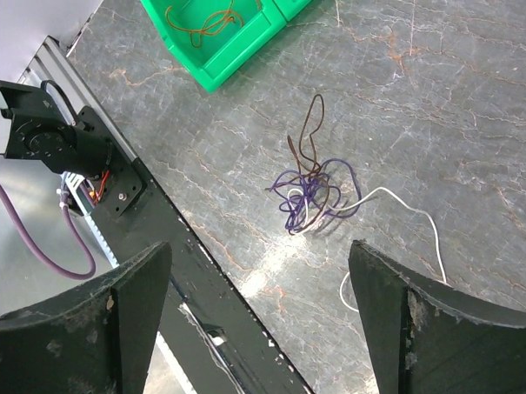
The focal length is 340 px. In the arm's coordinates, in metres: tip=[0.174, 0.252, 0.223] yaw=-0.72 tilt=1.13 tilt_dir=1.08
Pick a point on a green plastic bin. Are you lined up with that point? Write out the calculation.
Green plastic bin: at (211, 63)
Where the gripper would land if it went straight down: (352, 263)
Error right in the picture ≈ -0.135 m
Error up in the picture ≈ 0.231 m
Picture right, in the arm's axes = (cos(yaw), sin(yaw)) = (cos(-0.72), sin(-0.72)) = (0.752, -0.659)
Picture up, in the arm's axes = (-sin(yaw), cos(yaw)) = (0.659, 0.752)
Move = error right · picture right + error up · picture up = -0.135 · (0.752, -0.659) + 0.231 · (0.659, 0.752) = (0.051, 0.263) m
Goal = tip + move = (0.174, 0.252) + (0.051, 0.263) = (0.225, 0.515) m
Distance to move = √(0.051² + 0.263²) = 0.268 m
Lined up (within 0.02 m)? 0.268 ≥ 0.02, so no
